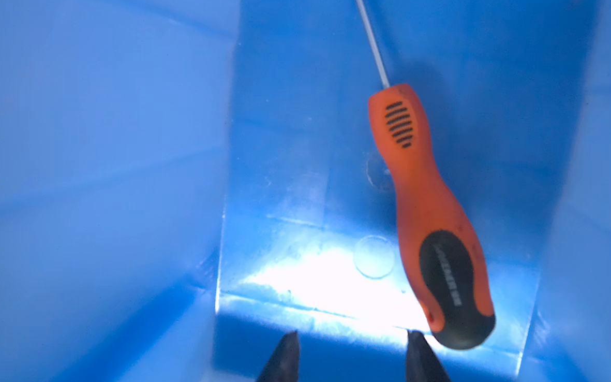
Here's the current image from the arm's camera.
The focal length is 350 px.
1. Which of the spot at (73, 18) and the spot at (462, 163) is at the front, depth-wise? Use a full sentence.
In the comparison between the spot at (73, 18) and the spot at (462, 163), the closer to the camera is the spot at (73, 18).
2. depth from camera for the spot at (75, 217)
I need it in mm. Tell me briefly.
The spot at (75, 217) sits 81 mm from the camera.
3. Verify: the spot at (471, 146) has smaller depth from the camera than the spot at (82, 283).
no
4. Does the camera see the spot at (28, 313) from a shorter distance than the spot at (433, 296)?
yes
